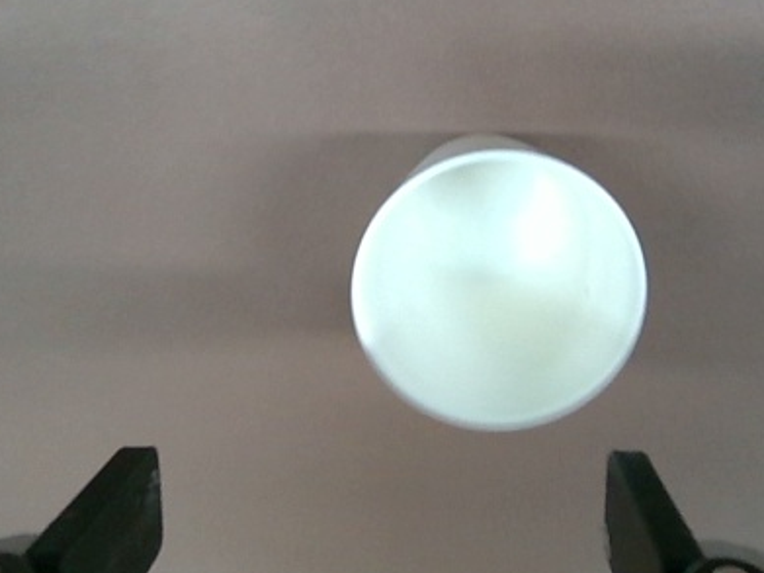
is it lined up with the cup at (499, 264) within 3cm or not no
How far ahead, along the approach direction, is the cup at (499, 264) from the gripper fingers in centimeters? Number only. 11.6
